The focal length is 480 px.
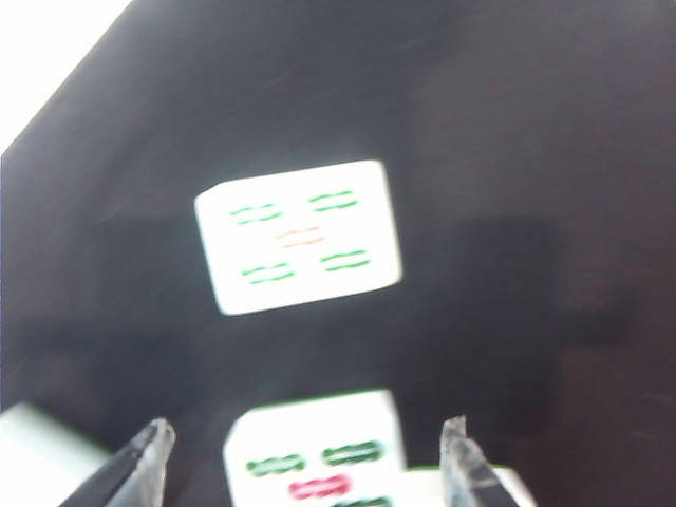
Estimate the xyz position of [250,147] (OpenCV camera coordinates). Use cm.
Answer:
(-2.8, -3.2, 14.2)

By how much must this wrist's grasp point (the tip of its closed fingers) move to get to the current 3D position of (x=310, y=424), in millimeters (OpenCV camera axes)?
(-1, 8, 36)

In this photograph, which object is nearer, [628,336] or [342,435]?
[342,435]

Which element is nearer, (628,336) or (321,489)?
(321,489)

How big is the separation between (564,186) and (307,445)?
106 mm

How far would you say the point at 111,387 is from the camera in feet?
0.47

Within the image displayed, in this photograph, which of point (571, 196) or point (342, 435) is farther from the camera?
point (571, 196)

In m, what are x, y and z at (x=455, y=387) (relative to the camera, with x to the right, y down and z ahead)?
(0.033, 0.041, 0.148)

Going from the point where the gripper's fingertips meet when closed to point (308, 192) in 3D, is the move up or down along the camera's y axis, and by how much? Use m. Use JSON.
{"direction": "up", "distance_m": 0.054}

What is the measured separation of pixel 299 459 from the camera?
0.13 m

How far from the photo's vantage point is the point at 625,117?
147mm

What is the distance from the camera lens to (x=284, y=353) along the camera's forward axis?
146 millimetres

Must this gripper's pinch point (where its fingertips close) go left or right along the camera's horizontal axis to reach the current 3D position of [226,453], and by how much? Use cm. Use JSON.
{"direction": "left", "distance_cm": 2.7}

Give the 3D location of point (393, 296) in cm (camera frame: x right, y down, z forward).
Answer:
(1.4, 1.3, 14.6)

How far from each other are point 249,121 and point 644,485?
0.547 ft

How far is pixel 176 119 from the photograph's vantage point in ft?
0.46

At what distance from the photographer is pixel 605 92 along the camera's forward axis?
0.480 feet

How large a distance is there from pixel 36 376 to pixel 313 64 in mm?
124

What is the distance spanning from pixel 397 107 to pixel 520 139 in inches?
1.51

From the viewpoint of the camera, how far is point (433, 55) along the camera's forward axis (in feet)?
0.47

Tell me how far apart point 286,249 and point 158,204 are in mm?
46

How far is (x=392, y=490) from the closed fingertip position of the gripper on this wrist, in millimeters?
47

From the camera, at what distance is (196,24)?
14.0 cm

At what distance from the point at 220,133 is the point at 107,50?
4.0 cm

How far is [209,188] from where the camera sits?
142 mm
